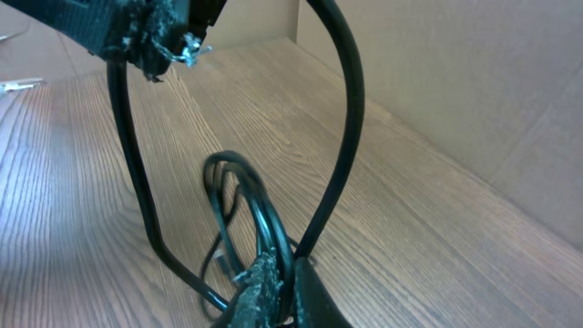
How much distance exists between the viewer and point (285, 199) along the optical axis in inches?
18.73

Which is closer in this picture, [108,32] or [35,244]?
[108,32]

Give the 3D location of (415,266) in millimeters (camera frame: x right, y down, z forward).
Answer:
(173, 142, 401)

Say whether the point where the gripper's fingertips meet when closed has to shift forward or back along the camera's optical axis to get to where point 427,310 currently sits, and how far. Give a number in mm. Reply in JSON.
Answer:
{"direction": "forward", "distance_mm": 265}

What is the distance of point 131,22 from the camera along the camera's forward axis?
0.063 m

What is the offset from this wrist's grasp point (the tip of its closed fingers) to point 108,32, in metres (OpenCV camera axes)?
(-0.039, -0.063, -0.031)

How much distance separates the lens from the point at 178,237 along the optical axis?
0.421m

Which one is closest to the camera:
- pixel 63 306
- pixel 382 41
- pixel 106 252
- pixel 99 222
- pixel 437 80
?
pixel 63 306

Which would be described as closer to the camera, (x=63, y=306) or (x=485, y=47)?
(x=63, y=306)

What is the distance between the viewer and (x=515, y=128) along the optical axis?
458 mm

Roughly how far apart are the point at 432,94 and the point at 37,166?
731mm

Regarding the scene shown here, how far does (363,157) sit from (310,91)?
0.253 m

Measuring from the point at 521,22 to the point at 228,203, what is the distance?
1.646ft

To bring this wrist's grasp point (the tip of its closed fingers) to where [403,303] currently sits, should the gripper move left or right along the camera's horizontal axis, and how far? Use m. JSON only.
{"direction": "right", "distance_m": 0.141}

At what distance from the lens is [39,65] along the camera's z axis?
684 millimetres

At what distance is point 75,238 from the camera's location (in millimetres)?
413

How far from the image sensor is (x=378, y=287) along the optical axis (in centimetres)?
37.8

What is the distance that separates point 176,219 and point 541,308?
0.499 m

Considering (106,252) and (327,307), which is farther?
(106,252)

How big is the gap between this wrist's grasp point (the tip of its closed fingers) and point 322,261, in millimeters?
325

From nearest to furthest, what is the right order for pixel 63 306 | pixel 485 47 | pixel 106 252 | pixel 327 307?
pixel 327 307 → pixel 63 306 → pixel 106 252 → pixel 485 47

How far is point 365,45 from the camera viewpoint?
0.686 m

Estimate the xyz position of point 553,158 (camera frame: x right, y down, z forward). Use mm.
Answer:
(382, -6, 424)

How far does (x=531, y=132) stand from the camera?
43.9cm

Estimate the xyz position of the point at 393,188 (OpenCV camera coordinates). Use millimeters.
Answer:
(178, 43, 502)

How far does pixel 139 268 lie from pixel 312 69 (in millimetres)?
634
